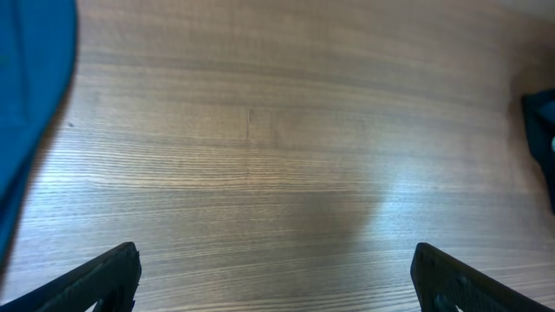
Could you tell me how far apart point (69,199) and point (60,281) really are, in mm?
roughly 254 millimeters

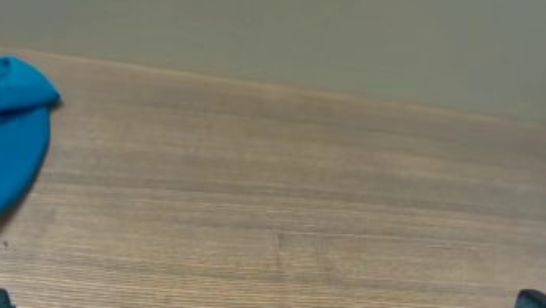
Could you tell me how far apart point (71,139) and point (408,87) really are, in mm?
roughly 418 millimeters

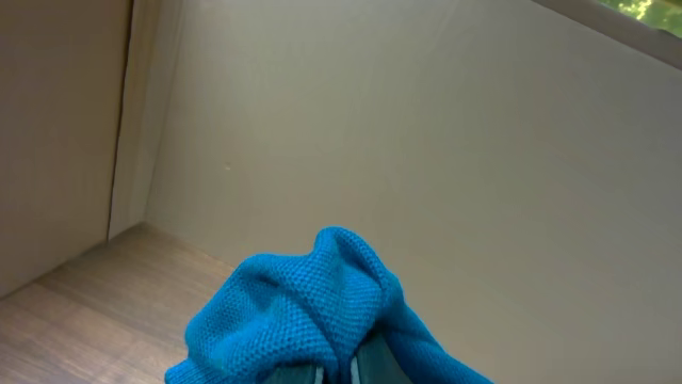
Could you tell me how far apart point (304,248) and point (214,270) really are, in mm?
roughly 240 millimeters

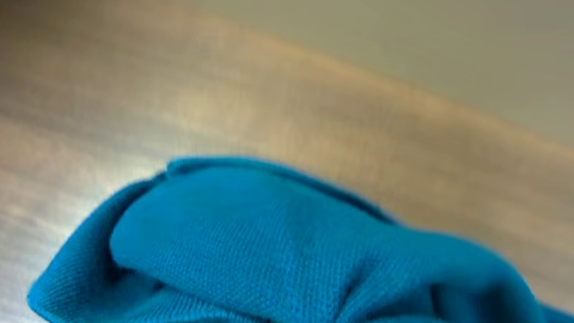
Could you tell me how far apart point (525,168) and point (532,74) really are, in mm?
roughly 133 millimeters

